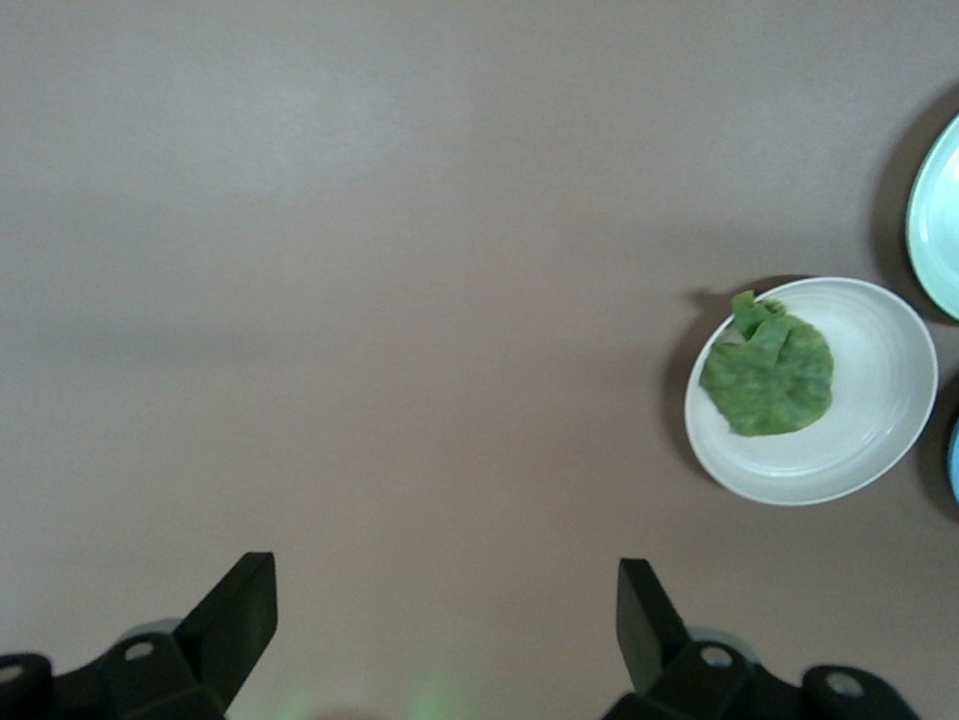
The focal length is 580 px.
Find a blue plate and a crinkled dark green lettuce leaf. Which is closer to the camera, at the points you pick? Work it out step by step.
Blue plate: at (934, 203), depth ≈ 42.8 cm
Crinkled dark green lettuce leaf: at (767, 381), depth ≈ 47.5 cm
Depths: 42.8 < 47.5
Closer: blue plate
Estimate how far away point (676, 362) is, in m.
0.493
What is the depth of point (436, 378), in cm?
50.7
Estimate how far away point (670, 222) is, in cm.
45.7
